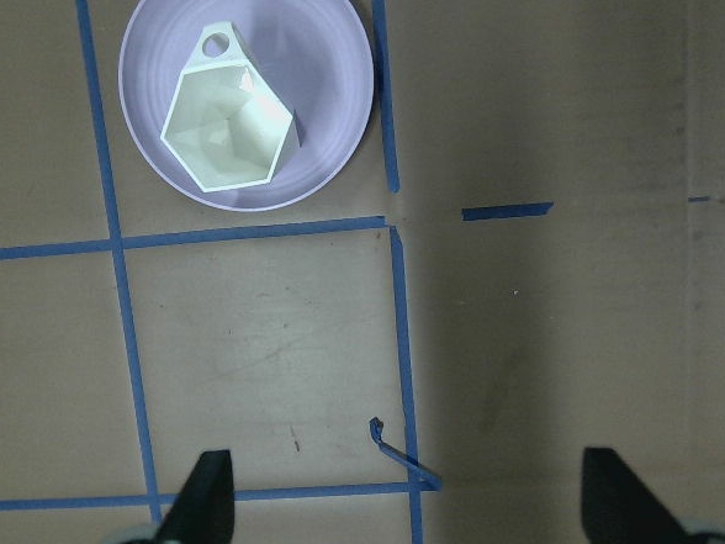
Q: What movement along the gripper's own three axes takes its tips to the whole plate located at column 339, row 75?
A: Left: 1.3 inches, then up: 6.5 inches, then forward: 12.2 inches
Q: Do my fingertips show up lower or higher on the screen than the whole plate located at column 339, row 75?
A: Lower
